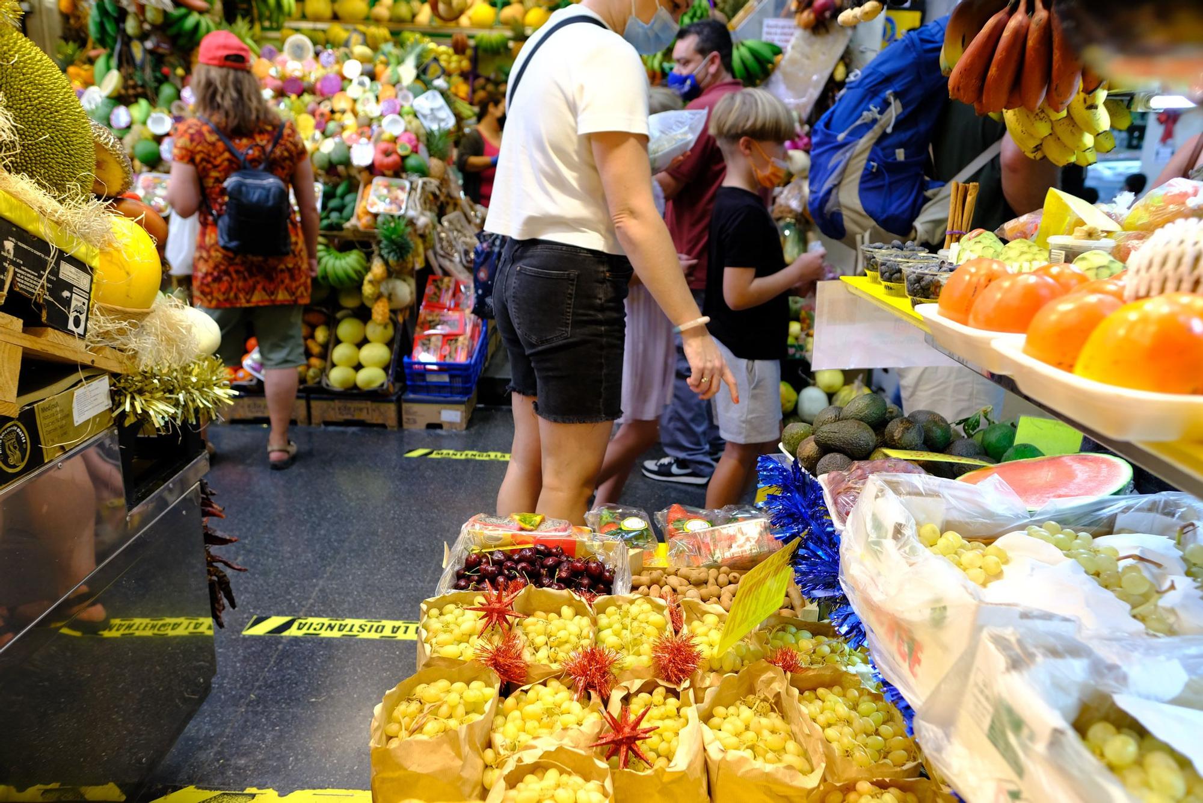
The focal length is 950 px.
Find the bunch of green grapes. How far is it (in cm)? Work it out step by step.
Position in the image: (1109, 573)
Edges: (1044, 522), (1173, 626)
Apparent span = sqrt((1173 - 1044)**2 + (626 - 522)**2) = 166 px
Physical span ~ 16.4 cm
Distance = focal length * physical span / apparent span = 950 * 16.4 / 166 = 93.9 cm
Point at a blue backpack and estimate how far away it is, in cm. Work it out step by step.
Position in the image: (882, 145)
Edges: (850, 242), (923, 25)
Apparent span = sqrt((923 - 850)**2 + (242 - 25)**2) = 229 px
Physical span ~ 55.6 cm
Distance = focal length * physical span / apparent span = 950 * 55.6 / 229 = 230.7 cm
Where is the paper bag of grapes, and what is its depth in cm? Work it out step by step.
Position in the image: (856, 729)
Edges: (793, 674), (916, 776)
Apparent span = sqrt((916 - 793)**2 + (776 - 674)**2) = 160 px
Physical span ~ 19.6 cm
Distance = focal length * physical span / apparent span = 950 * 19.6 / 160 = 116.4 cm
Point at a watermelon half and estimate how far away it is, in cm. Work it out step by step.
Position in the image: (1058, 477)
Edges: (960, 479), (1131, 474)
Apparent span = sqrt((1131 - 960)**2 + (479 - 474)**2) = 171 px
Physical span ~ 22.0 cm
Distance = focal length * physical span / apparent span = 950 * 22.0 / 171 = 122.2 cm
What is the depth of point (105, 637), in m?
1.35
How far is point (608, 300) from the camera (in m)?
1.60
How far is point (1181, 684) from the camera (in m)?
0.77
